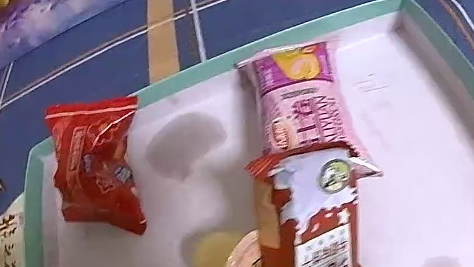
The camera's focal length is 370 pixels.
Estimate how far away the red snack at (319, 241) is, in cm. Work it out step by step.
True span ≈ 4.3 cm
Endpoints: (260, 249), (357, 237)
Span in pixels = √((357 - 260)² + (249 - 237)²) = 98 px
Distance from the camera = focal length × true span / span in pixels = 370 × 4.3 / 98 = 16.2 cm
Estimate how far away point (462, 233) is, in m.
0.174
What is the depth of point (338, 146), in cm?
15.4
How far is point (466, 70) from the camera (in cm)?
18.8
